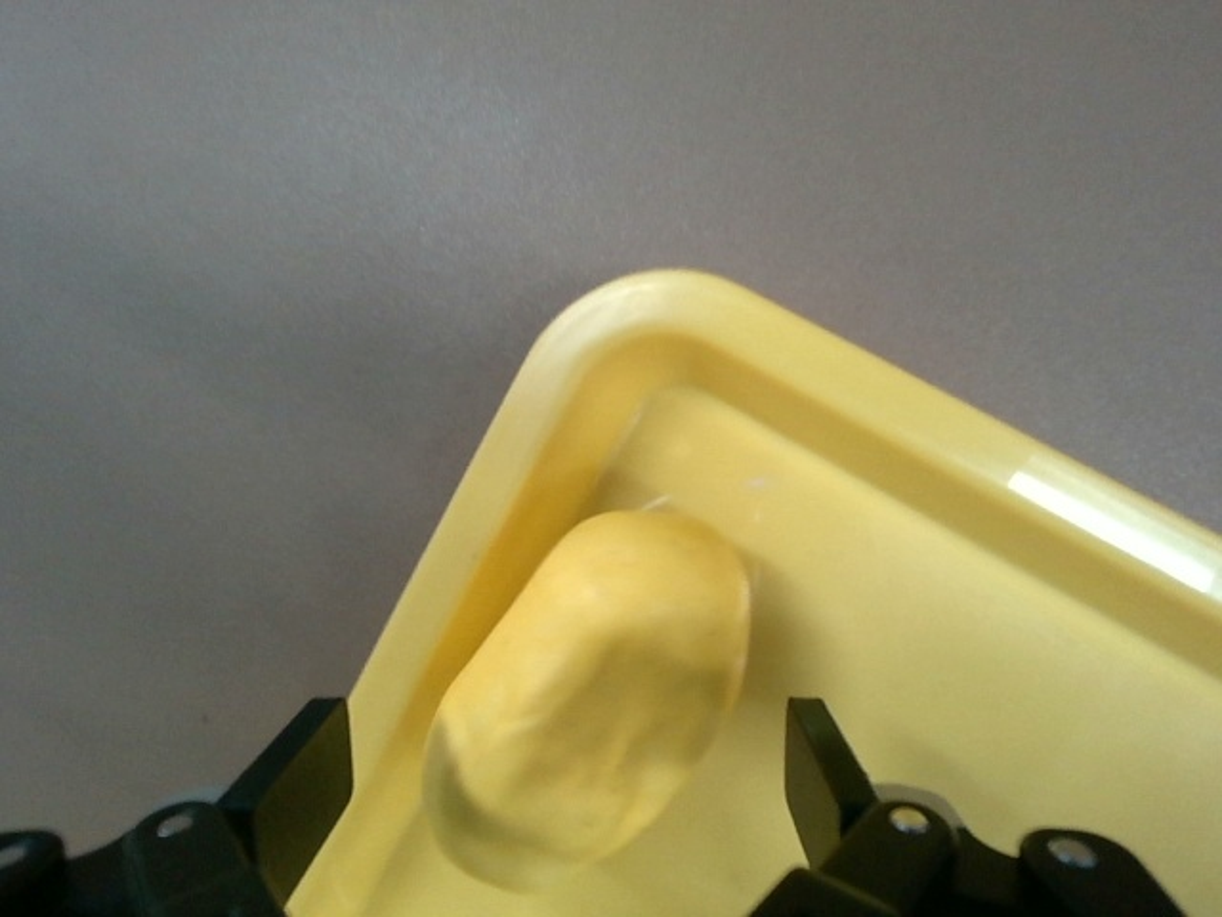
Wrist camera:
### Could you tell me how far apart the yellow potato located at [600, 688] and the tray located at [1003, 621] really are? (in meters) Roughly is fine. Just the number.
0.10

